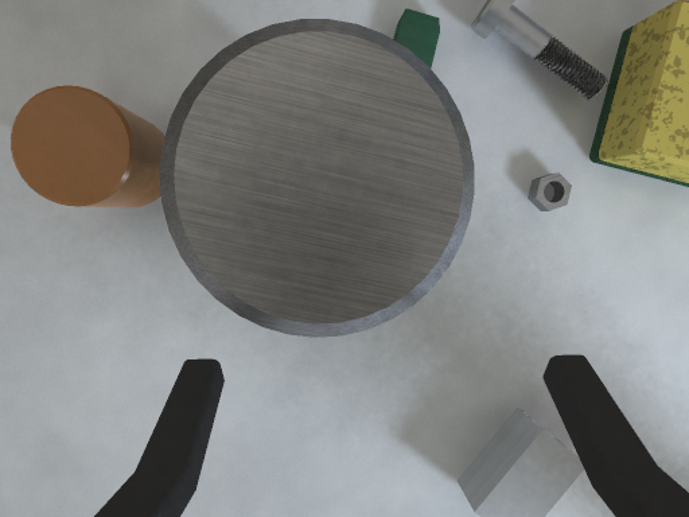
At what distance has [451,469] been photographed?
0.230 m

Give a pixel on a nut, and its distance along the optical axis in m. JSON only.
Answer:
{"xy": [559, 187], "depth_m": 0.214}

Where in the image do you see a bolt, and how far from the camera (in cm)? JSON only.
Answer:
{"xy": [538, 46], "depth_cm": 19.5}

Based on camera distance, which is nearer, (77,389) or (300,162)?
(300,162)

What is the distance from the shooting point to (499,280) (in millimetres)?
222

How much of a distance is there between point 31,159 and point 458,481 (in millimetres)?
237

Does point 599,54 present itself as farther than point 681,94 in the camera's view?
Yes

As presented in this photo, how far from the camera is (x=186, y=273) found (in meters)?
0.208

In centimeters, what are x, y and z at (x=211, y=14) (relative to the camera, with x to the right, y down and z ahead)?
(-5.9, -10.9, 19.8)

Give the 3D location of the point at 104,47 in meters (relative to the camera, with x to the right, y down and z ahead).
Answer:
(-0.106, -0.093, 0.195)

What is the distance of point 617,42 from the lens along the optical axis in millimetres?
214

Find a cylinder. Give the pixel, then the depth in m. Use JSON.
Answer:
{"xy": [86, 150], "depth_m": 0.152}

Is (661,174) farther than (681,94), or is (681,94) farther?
(661,174)

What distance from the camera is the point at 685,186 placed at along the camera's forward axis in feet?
0.738

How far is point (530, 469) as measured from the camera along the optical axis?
20.7cm

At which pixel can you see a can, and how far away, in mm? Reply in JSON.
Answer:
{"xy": [316, 178], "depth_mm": 89}

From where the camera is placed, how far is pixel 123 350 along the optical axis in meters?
0.209

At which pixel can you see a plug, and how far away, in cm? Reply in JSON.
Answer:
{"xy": [419, 34], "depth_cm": 19.9}

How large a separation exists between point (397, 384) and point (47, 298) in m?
0.171

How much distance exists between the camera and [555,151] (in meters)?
0.217

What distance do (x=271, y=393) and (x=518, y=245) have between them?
0.469ft

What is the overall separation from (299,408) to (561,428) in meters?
0.138
